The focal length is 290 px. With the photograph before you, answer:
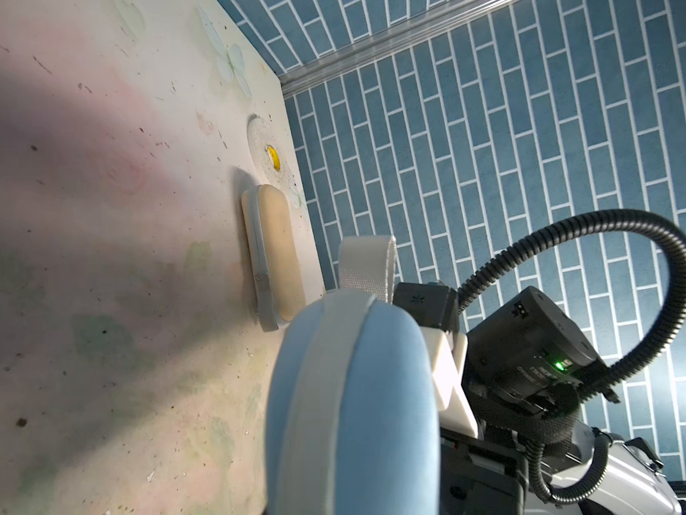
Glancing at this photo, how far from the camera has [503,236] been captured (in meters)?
0.623

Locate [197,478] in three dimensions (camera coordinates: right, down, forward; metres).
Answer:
(-0.121, 0.173, 0.233)

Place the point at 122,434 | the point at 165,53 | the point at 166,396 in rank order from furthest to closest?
the point at 165,53 > the point at 166,396 > the point at 122,434

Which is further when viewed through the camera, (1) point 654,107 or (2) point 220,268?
(1) point 654,107

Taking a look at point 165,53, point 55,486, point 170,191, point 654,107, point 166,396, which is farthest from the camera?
point 654,107

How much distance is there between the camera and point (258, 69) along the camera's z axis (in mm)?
551

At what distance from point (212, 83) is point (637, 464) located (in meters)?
0.637

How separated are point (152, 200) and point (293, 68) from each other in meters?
0.552

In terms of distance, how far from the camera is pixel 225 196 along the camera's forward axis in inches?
14.22

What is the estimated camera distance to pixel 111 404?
0.189 metres

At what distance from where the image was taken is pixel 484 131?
0.627 meters

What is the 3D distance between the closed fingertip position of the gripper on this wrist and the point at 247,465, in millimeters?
268

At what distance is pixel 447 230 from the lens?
0.651m

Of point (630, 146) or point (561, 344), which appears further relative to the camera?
point (630, 146)

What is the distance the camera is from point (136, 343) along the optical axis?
215 mm

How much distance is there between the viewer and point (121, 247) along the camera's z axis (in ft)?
0.728

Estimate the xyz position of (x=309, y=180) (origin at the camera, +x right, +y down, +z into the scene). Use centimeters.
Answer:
(-8.1, -17.3, 72.2)

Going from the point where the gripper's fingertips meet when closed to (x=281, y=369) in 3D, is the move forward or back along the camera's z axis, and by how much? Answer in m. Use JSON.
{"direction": "back", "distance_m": 0.022}

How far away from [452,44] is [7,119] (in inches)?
28.27

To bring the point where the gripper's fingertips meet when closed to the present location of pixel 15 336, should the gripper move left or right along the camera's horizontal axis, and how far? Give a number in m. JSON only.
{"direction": "left", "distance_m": 0.176}

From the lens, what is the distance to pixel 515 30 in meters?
0.608

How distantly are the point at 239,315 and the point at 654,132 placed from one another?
2.643 feet

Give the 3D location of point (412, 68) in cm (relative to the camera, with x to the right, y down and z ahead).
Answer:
(15.4, -38.7, 65.9)

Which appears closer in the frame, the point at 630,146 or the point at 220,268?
the point at 220,268

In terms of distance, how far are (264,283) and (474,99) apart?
58.2 cm

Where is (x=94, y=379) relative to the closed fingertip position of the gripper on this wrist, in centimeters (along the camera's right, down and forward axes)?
(-16.0, 1.6, 9.1)

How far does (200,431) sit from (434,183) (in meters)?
0.603
